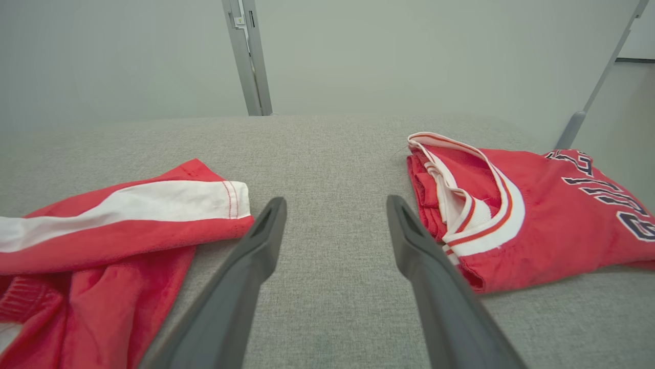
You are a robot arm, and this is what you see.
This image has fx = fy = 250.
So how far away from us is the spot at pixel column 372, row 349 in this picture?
Somewhere near 149 mm.
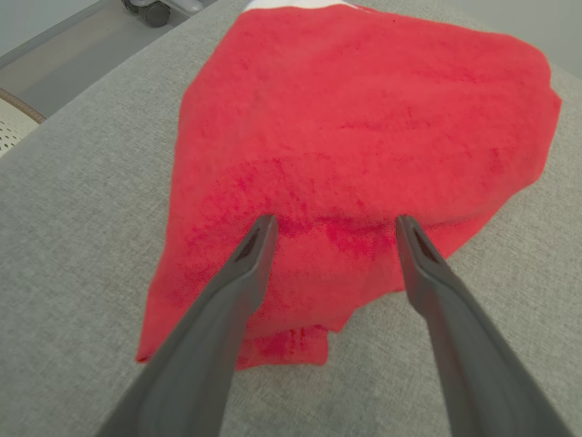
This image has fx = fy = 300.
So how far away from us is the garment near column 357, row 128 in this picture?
Somewhere near 109 mm.
